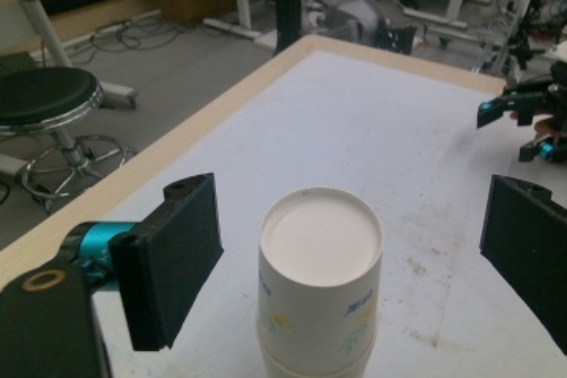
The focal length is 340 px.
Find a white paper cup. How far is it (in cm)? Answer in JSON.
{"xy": [320, 243], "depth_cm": 14.6}
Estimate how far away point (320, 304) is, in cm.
13.7
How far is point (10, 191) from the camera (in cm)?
126.5
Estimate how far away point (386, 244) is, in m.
0.365
